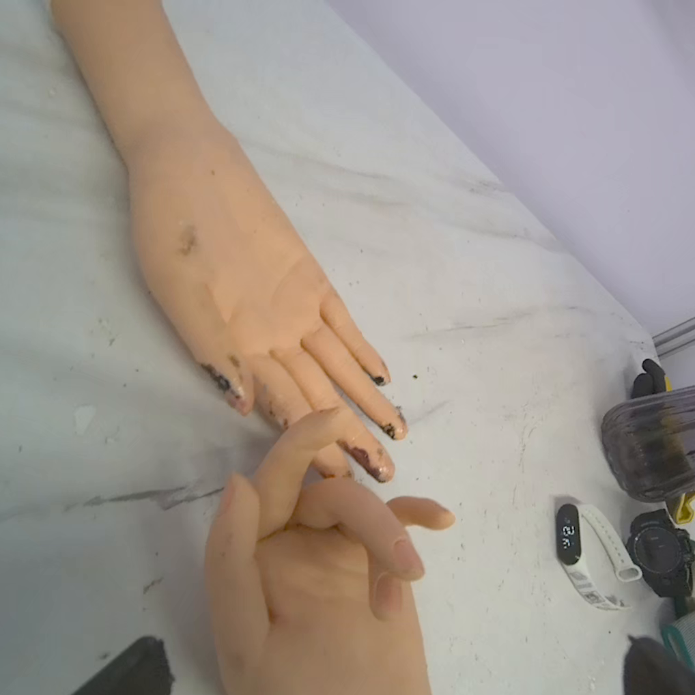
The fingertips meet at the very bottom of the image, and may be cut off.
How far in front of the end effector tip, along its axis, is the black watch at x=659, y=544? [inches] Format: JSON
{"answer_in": 10.1}
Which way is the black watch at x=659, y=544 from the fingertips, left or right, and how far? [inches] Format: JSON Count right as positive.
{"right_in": 9.3}
